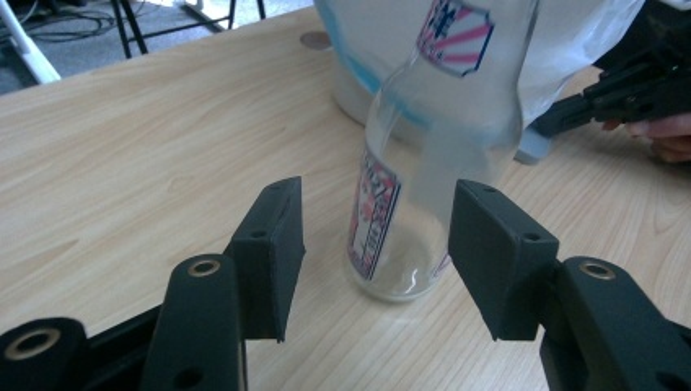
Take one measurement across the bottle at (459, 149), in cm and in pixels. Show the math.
Physical span ≈ 5.9 cm
Opposite edges: (365, 135), (510, 158)
Apparent span = √((510 - 365)² + (158 - 135)²) = 147 px
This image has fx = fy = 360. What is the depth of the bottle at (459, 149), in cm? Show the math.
Depth = focal length × physical span / apparent span = 360 × 5.9 / 147 = 14.4 cm
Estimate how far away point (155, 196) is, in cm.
25.6
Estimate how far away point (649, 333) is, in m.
0.054
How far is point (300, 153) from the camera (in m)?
0.299
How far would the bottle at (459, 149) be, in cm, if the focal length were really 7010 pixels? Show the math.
Depth = focal length × physical span / apparent span = 7010 × 5.9 / 147 = 281.4 cm
